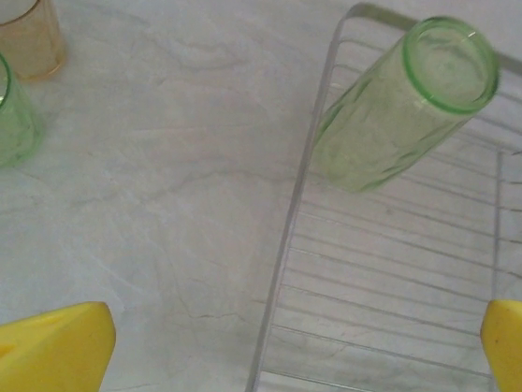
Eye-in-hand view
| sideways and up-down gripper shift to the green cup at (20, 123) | left 18 cm / up 0 cm |
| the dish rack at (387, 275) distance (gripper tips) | 26 cm |
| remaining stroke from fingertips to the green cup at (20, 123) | 17 cm |
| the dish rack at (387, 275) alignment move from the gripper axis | right 8 cm / down 15 cm |
